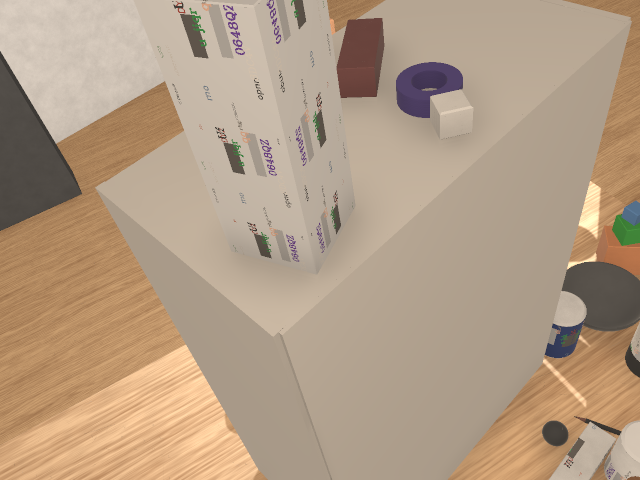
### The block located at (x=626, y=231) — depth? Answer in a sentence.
In this image, the depth of the block located at (x=626, y=231) is roughly 106.9 cm.

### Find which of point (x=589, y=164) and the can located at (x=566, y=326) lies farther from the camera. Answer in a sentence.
Between point (x=589, y=164) and the can located at (x=566, y=326), the object deeper in the scene is the can located at (x=566, y=326).

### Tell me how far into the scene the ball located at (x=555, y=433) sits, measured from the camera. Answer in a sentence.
From where the picture was taken, the ball located at (x=555, y=433) is about 92.7 cm away.

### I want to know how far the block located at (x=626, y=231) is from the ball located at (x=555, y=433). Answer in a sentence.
Measured in 3D, the distance from the block located at (x=626, y=231) to the ball located at (x=555, y=433) is 39.7 cm.

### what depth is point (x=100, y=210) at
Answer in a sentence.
Point (x=100, y=210) sits 274.3 cm from the camera.

